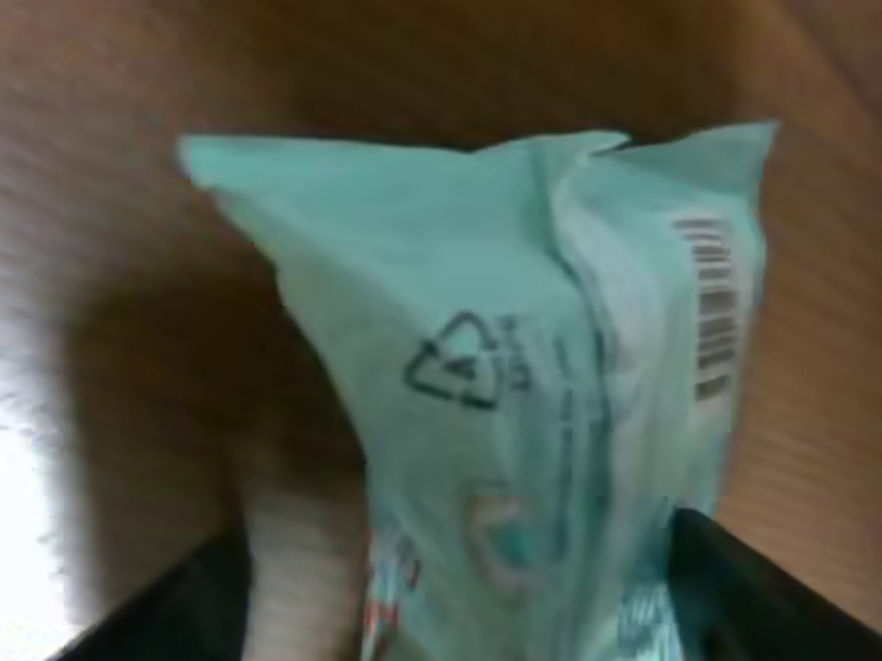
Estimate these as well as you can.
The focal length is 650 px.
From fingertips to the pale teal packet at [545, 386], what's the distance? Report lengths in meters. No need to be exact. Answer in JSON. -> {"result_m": 0.04}
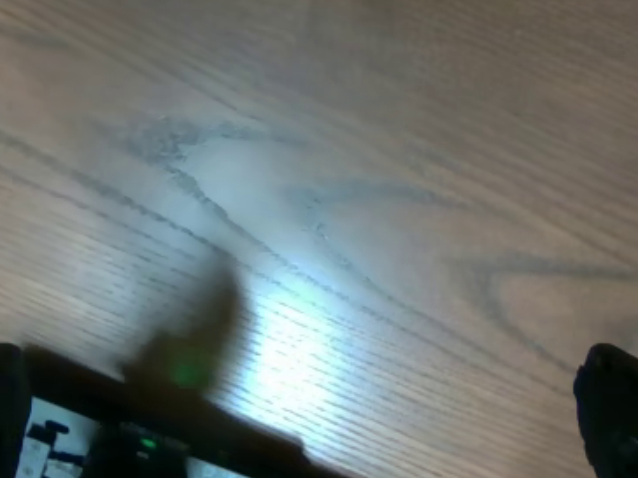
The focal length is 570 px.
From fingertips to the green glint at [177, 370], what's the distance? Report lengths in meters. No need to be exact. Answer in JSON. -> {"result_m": 0.30}
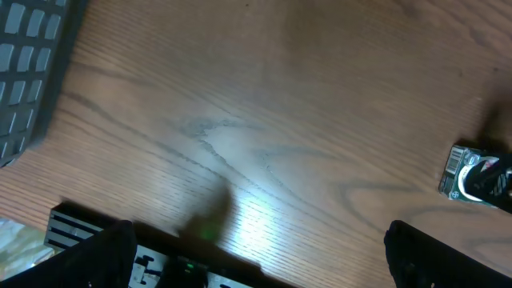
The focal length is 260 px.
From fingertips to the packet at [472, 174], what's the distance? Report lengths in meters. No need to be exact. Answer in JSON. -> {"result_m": 0.32}
